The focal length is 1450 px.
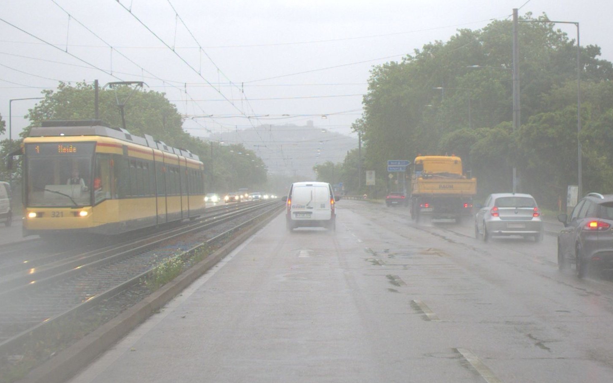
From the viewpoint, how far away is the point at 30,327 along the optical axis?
1687cm

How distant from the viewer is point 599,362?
12761mm

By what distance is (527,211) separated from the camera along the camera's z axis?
4131 centimetres

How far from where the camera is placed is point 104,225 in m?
40.3

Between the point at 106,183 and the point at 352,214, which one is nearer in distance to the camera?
the point at 106,183

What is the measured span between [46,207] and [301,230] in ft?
39.5

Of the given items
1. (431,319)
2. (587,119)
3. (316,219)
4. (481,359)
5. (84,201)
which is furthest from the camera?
(587,119)

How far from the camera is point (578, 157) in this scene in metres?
66.7

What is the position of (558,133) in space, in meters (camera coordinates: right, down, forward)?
(11.39, -2.59, 65.72)

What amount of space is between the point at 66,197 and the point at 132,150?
2752mm

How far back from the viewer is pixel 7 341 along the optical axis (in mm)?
16119

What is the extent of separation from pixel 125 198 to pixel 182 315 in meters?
24.3

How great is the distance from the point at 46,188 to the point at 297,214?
11586mm

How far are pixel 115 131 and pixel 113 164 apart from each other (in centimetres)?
121

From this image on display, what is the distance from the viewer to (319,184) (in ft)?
165

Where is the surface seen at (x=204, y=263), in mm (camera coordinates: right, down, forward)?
(-1866, 1304, 26740)

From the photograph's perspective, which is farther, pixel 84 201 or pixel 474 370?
pixel 84 201

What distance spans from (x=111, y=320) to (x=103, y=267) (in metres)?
12.5

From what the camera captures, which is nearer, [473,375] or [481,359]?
[473,375]

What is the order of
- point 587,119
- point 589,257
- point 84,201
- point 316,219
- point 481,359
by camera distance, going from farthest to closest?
point 587,119 > point 316,219 > point 84,201 > point 589,257 > point 481,359

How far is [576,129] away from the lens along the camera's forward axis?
215ft

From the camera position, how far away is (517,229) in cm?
4132

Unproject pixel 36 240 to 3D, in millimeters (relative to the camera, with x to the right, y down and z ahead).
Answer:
(-7822, 1410, 42352)
